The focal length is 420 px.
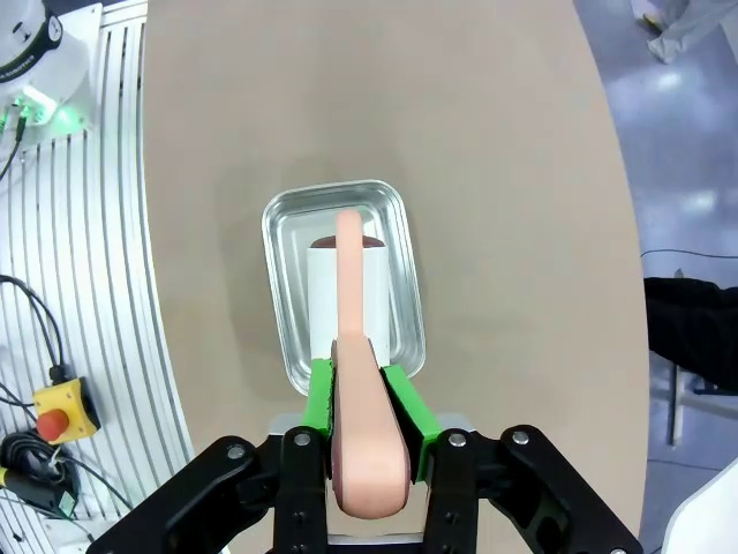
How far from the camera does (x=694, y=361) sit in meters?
0.920

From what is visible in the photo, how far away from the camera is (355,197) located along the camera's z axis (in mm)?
386

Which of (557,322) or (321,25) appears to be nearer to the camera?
(321,25)

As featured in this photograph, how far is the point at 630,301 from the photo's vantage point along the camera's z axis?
1.599ft

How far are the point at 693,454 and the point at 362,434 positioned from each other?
2.397 m

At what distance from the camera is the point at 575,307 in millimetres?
469

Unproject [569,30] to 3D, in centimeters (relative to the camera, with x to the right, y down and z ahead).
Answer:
(28.6, -36.7, 47.8)

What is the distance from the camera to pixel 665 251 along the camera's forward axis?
1.531 meters

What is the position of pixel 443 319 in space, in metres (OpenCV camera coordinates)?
(0.076, 0.036, 0.437)

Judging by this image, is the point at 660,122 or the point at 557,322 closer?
the point at 557,322

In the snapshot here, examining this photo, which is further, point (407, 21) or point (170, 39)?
point (407, 21)

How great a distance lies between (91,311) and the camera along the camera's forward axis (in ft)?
1.624

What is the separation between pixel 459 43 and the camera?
0.444m

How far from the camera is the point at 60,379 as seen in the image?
45.8 cm

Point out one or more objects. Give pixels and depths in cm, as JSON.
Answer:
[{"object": "roll", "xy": [323, 300], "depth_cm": 20.0}]

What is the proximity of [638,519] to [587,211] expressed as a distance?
49.8 cm

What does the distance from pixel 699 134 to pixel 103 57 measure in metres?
2.475

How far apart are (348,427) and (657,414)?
2.003 metres
